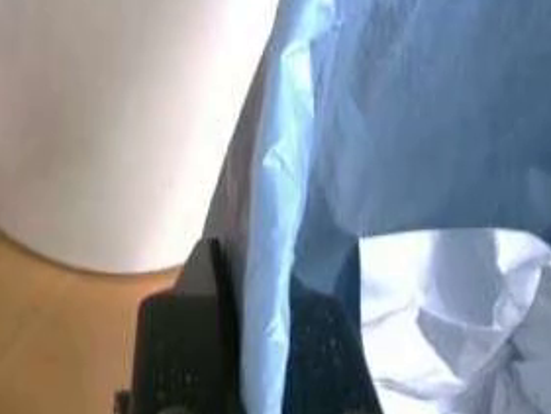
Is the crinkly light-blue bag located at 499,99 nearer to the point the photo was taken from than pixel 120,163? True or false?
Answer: true
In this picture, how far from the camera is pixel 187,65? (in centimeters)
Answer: 39.4 centimeters
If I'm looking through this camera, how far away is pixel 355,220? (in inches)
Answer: 8.8 inches
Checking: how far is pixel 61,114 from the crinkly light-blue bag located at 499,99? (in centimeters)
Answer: 29.4 centimeters
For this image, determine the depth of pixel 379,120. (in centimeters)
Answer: 20.1 centimeters
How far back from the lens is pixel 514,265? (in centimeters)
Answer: 23.3 centimeters
